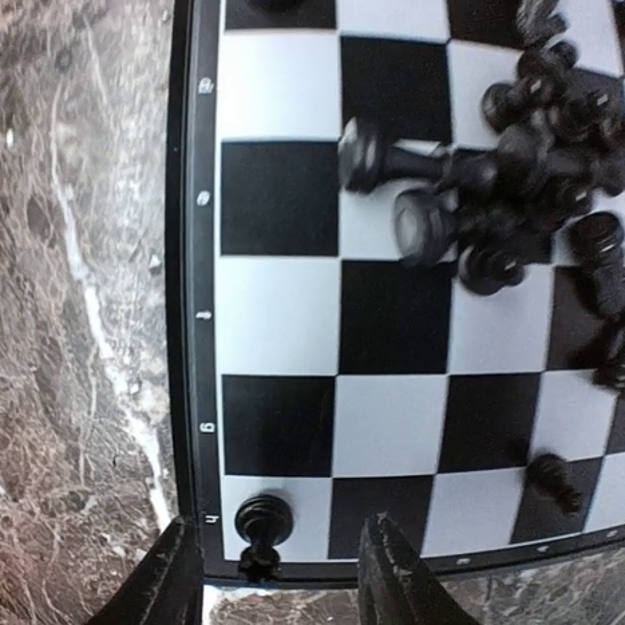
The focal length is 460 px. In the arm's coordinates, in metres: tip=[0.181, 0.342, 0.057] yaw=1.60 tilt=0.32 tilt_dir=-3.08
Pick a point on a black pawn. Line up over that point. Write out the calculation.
Black pawn: at (262, 518)
Going straight down, the gripper lands at: (282, 469)
Gap right in the image ~ -0.005 m
Gap up in the image ~ -0.012 m
Image right, in the arm's axes = (cos(yaw), sin(yaw)) = (cos(1.60), sin(1.60)) = (-0.029, 1.000)
Image up, in the arm's axes = (-sin(yaw), cos(yaw)) = (-1.000, -0.029)
Move = gap right * image right + gap up * image up = -0.005 * (-0.029, 1.000) + (-0.012) * (-1.000, -0.029) = (0.012, -0.005) m
New position = tip + move = (0.181, 0.342) + (0.012, -0.005) = (0.193, 0.337) m
Distance to move = sqrt(0.012**2 + (-0.005)**2) = 0.013 m
Lined up to begin with (within 0.02 m)? 0.013 < 0.02, so yes
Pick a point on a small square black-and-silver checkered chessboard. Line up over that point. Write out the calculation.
Small square black-and-silver checkered chessboard: at (379, 387)
Going straight down, the gripper lands at: (282, 469)
Gap right in the image ~ 0.027 m
Gap up in the image ~ 0.025 m
Image right, in the arm's axes = (cos(yaw), sin(yaw)) = (cos(1.60), sin(1.60)) = (-0.029, 1.000)
Image up, in the arm's axes = (-sin(yaw), cos(yaw)) = (-1.000, -0.029)
Move = gap right * image right + gap up * image up = 0.027 * (-0.029, 1.000) + 0.025 * (-1.000, -0.029) = (-0.026, 0.026) m
New position = tip + move = (0.181, 0.342) + (-0.026, 0.026) = (0.155, 0.368) m
Distance to move = sqrt((-0.026)**2 + 0.026**2) = 0.037 m
Lined up to begin with (within 0.02 m)? 0.037 >= 0.02, so no
